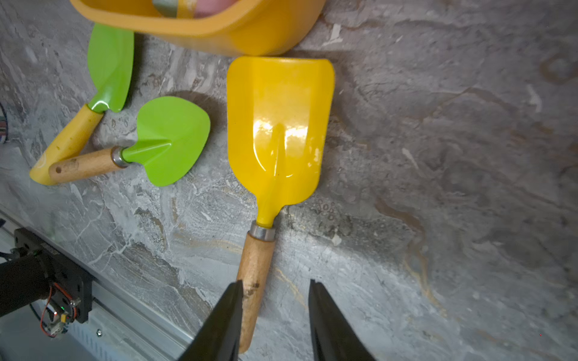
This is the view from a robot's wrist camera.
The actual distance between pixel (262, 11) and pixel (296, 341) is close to 8.0 in.
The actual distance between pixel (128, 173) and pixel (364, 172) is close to 9.2 in.
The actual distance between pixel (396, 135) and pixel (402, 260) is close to 2.9 in.
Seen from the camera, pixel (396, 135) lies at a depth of 4.7 in.
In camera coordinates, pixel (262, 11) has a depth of 3.2 in.
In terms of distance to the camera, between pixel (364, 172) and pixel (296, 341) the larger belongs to pixel (296, 341).
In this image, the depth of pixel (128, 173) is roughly 8.6 in.
